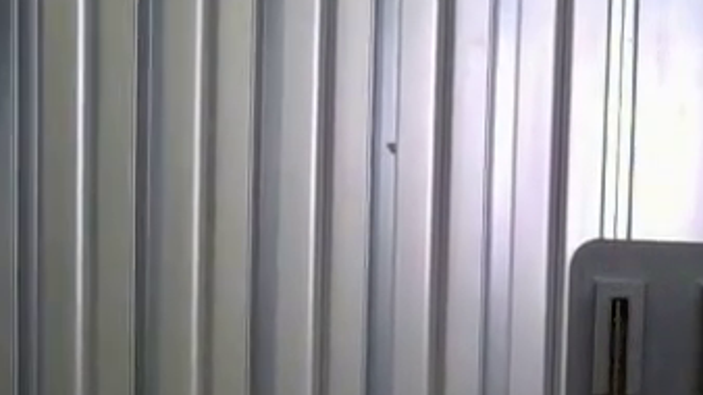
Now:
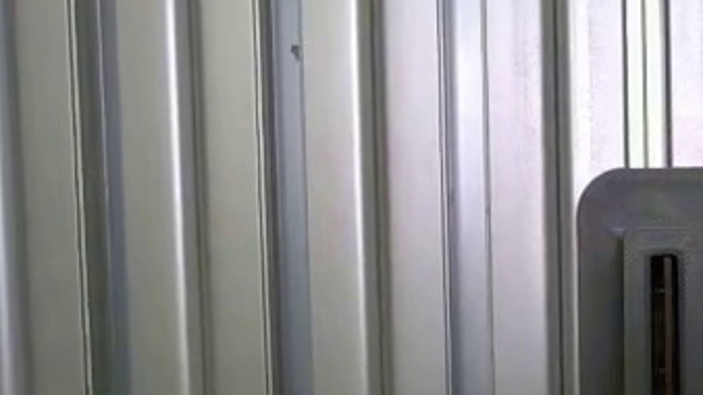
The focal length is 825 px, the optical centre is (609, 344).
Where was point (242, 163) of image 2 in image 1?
[353, 220]
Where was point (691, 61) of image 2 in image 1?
[646, 170]
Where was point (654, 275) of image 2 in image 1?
[613, 311]
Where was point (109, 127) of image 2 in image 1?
[268, 192]
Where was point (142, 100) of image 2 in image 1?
[291, 176]
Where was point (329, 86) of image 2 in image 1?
[413, 173]
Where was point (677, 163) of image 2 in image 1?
[633, 237]
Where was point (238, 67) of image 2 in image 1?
[354, 158]
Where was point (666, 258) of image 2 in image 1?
[621, 300]
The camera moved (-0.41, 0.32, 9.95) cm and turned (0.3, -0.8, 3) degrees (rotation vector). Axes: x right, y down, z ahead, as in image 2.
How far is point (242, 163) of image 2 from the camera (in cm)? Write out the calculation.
In image 1: (353, 220)
Lens distortion: small
Corrected for the turn = (353, 220) rotated by (-0.3, 0.8, -3) degrees = (360, 238)
Disparity in x = 360 - 242 = 118 px
Pixels from centre = 360 - 609 = -249 px
Depth = (focal length * move right - pixels from centre * move ahead) / disparity = (825 * (-0.41) - (-249) * 9.95) / 118 = (-338.25 - (-2477.55)) / 118 = 2139.3 / 118 = 18.1 cm
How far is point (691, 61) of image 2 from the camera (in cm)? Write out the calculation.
In image 1: (646, 170)
Lens distortion: small
Corrected for the turn = (646, 170) rotated by (-0.3, 0.8, -3) degrees = (648, 172)
Disparity in y = 172 - 61 = 111 px
Pixels from centre = 172 - 344 = -172 px
Depth = (focal length * move down - pixels from centre * move ahead) / disparity = (825 * 0.32 - (-172) * 9.95) / 111 = (264 - (-1711.4)) / 111 = 1975.4 / 111 = 17.8 cm
